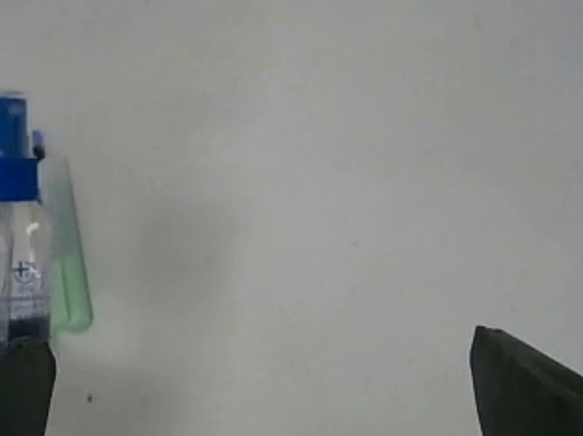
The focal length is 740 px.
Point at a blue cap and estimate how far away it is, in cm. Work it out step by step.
Location: (8, 172)
Opposite edges: (7, 94), (7, 200)
Size in the image = 200 - 94 = 106 px
True size ≈ 4.0 cm
Distance from the camera = focal length · true size / size in the image = 740 · 4.0 / 106 = 27.9 cm
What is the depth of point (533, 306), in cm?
28.7
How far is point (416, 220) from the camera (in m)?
0.32
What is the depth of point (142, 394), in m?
0.43
